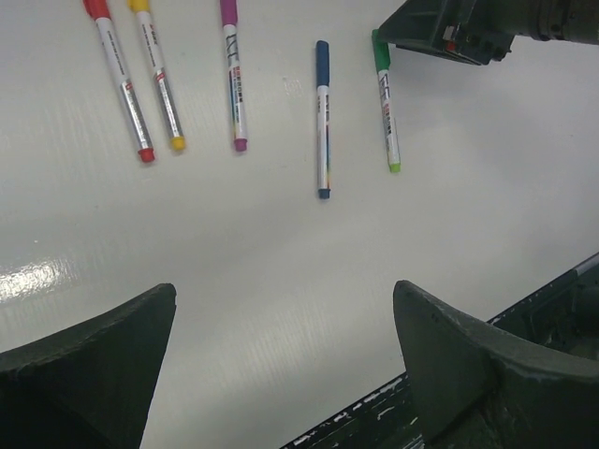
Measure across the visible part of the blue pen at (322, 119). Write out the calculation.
Real span ~ 14.1 cm
Opposite edges: (322, 40), (323, 198)
Apparent span = sqrt((323 - 322)**2 + (198 - 40)**2) = 158 px
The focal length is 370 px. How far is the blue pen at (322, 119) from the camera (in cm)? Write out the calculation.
Depth = focal length * real span / apparent span = 370 * 14.1 / 158 = 33.0 cm
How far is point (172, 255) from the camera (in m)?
0.26
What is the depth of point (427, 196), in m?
0.37
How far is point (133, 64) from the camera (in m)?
0.26
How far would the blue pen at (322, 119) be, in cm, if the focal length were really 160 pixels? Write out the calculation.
Depth = focal length * real span / apparent span = 160 * 14.1 / 158 = 14.3 cm
